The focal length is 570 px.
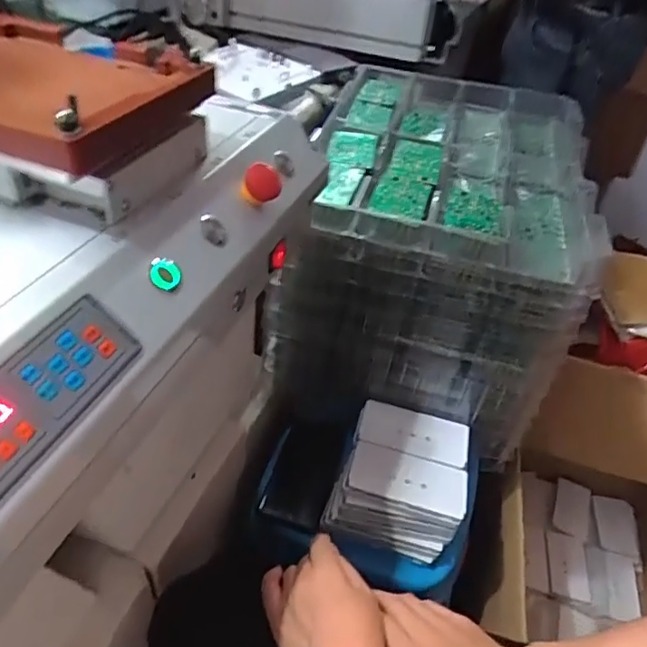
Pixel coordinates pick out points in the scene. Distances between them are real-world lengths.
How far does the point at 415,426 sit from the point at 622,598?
2.295 ft

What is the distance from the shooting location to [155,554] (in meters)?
0.578

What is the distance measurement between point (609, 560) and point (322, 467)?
24.34 inches

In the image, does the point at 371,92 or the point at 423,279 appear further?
the point at 371,92

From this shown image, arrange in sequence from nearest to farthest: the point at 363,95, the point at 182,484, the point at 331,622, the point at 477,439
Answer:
the point at 331,622 → the point at 182,484 → the point at 477,439 → the point at 363,95

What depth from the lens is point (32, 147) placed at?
31.9 cm

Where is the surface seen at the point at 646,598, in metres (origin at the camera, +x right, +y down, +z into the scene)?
(0.636, 0.541, 1.126)

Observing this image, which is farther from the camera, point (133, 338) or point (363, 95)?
point (363, 95)

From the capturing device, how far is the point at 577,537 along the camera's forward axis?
1.169 metres

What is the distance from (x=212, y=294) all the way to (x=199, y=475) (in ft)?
1.041

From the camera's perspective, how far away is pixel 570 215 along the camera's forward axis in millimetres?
696

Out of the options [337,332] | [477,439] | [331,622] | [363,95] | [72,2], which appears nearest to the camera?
[331,622]

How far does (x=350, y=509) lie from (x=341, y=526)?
0.089 ft

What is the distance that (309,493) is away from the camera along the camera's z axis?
107.6cm

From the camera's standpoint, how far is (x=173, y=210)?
0.391 meters

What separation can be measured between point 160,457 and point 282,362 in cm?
22.0

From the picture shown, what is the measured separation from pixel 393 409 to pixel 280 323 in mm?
188

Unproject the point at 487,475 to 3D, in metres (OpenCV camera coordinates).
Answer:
(0.230, 0.214, 0.805)

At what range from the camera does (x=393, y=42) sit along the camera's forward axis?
1034 millimetres

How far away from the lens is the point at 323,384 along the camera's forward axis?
75.4cm

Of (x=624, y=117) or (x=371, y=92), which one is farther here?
(x=624, y=117)

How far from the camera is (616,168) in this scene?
1.393 metres

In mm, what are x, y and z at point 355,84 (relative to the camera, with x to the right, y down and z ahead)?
(51, -380, 911)
